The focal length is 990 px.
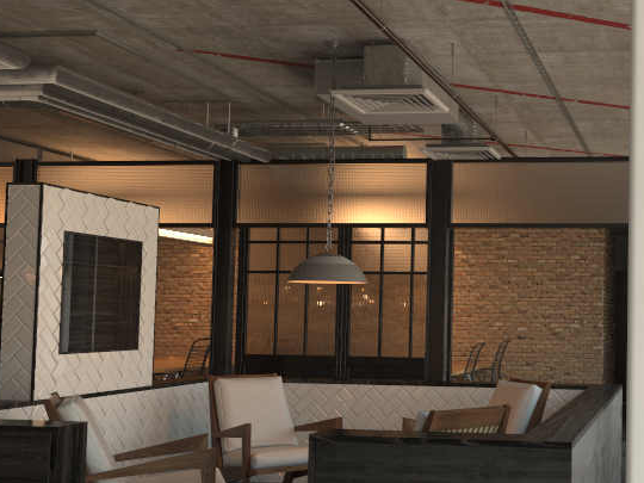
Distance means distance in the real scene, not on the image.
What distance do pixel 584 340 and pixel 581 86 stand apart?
20.3ft

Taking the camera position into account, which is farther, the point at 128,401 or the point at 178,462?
the point at 128,401

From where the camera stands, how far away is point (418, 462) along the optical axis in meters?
4.29

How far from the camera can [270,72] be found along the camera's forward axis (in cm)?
748

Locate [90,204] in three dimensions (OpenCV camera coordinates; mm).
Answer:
(-1431, -234, 6856)

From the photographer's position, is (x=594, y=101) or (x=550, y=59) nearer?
(x=550, y=59)

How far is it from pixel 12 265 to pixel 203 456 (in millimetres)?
1811

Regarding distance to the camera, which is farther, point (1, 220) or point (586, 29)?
point (1, 220)

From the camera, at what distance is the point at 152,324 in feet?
24.8

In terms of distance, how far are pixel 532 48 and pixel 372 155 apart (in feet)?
11.3

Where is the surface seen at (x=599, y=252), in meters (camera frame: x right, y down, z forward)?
(3.65, 0.14, 12.76)

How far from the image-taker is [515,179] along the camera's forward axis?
27.7ft

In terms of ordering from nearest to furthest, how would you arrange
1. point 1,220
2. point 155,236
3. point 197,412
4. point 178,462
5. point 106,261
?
1. point 178,462
2. point 106,261
3. point 155,236
4. point 197,412
5. point 1,220

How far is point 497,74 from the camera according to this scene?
710cm

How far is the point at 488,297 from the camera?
521 inches

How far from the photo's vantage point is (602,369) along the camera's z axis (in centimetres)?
1265

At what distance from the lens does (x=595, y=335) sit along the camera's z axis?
41.6 ft

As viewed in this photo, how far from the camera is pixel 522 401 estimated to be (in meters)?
6.65

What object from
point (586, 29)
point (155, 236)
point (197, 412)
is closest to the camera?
point (586, 29)

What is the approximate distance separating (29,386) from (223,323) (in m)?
3.06

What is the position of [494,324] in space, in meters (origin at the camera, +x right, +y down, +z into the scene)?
(2.31, 1.12, 13.19)

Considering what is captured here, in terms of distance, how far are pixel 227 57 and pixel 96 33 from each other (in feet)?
2.83

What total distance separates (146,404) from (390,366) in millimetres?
2974
